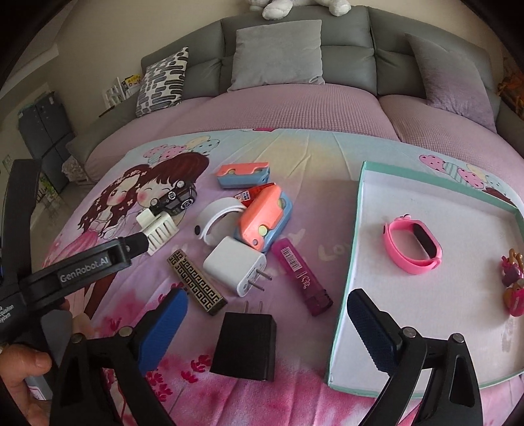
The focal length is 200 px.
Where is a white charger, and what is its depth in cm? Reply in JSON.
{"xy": [237, 265], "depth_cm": 16.9}
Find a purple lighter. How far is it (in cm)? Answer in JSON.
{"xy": [317, 299], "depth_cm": 15.1}
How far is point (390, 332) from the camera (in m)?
0.064
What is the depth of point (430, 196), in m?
0.192
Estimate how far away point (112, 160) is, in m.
0.700
